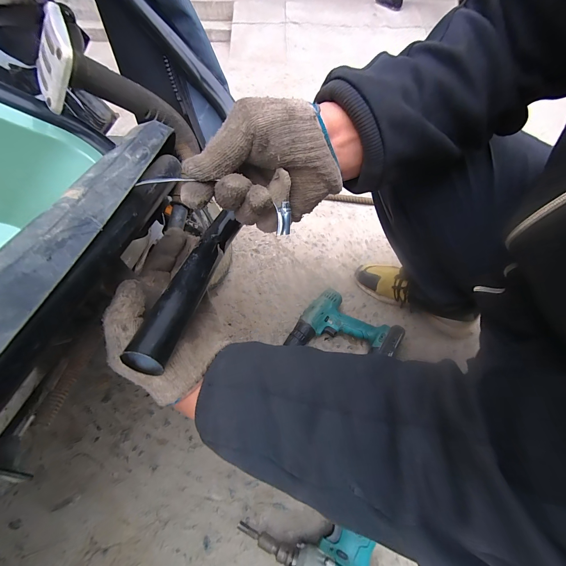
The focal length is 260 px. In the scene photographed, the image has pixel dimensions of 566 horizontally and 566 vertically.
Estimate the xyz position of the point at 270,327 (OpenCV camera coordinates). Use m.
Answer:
(-0.030, 0.102, 0.599)

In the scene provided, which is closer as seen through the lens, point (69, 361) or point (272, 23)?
point (69, 361)

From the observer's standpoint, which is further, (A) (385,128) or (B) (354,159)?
(B) (354,159)

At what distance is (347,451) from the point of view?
0.597ft

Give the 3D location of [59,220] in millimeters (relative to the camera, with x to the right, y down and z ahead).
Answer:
(-138, -39, 160)

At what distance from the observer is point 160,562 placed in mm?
381

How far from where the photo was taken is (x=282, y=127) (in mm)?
189

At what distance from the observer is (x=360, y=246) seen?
2.509ft

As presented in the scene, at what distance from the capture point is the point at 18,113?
0.270m

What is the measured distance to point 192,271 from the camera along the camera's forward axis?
23.5cm

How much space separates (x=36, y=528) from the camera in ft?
1.325

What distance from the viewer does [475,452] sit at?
0.478 feet

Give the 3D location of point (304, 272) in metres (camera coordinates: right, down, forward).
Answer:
(0.058, -0.028, 0.687)

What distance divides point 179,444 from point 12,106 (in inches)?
20.36

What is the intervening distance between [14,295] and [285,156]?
186 mm

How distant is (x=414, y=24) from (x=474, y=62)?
2.434 m

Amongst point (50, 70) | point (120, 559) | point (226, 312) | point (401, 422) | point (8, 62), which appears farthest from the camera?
point (226, 312)

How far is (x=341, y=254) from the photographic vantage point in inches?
28.68

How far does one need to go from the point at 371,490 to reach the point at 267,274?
1.788 feet

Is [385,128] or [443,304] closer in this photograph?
[385,128]

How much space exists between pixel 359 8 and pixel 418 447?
2.807m

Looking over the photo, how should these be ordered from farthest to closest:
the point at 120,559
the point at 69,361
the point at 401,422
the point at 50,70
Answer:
the point at 120,559 → the point at 50,70 → the point at 69,361 → the point at 401,422

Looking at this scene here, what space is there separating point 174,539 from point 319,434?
39.8cm
